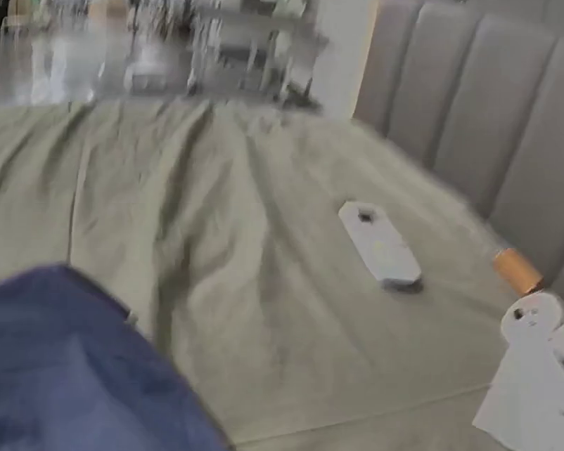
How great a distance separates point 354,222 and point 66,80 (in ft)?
10.84

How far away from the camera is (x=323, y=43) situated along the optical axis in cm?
312.1

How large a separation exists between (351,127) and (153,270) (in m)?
0.71

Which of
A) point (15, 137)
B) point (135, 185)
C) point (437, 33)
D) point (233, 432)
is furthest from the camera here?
point (437, 33)

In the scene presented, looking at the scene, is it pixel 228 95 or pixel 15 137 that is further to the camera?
pixel 228 95

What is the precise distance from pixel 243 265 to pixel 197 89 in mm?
3102

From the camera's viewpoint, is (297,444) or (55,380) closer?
(55,380)

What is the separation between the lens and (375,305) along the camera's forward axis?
36.6 cm

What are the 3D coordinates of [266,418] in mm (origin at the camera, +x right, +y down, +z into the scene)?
(-5, 120, 233)

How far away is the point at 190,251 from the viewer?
0.36 m

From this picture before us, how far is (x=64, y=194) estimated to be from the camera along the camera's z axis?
0.40 m

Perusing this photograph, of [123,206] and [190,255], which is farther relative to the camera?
[123,206]

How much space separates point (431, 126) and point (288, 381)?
62.4 cm

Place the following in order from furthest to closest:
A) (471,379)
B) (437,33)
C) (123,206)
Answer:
1. (437,33)
2. (123,206)
3. (471,379)

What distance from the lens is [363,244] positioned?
1.463ft

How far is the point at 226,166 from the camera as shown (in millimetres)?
555

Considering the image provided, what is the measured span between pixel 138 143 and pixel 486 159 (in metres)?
0.55

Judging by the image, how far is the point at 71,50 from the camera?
162.49 inches

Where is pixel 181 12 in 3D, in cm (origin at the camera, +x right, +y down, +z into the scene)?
(-143.1, -365.5, 609.4)

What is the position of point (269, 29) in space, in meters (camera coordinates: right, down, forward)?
(-0.014, -1.578, 3.051)

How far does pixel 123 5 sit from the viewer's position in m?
5.73

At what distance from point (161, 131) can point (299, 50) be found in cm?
329.3

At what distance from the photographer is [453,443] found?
25.6cm
